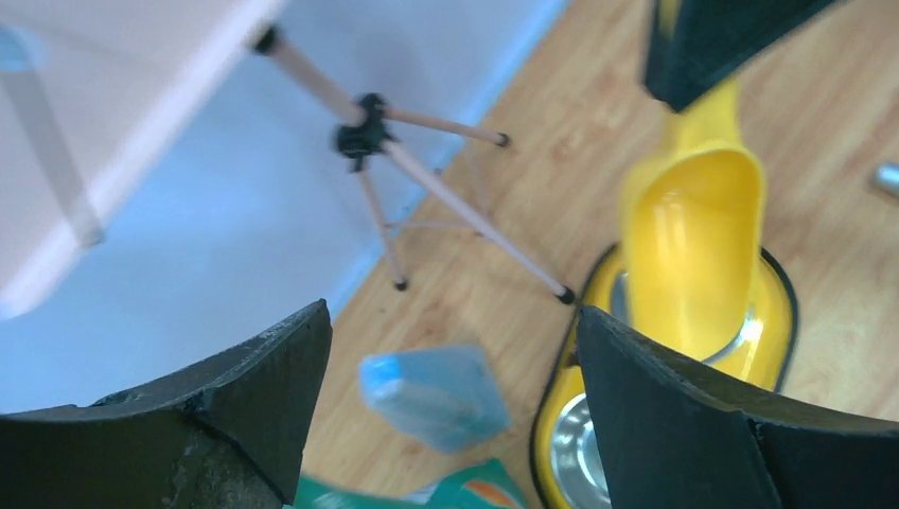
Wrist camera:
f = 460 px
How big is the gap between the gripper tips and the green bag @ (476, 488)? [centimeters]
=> 30.6 centimeters.
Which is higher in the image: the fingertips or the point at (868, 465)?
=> The fingertips.
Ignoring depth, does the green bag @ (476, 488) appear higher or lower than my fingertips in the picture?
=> Lower.
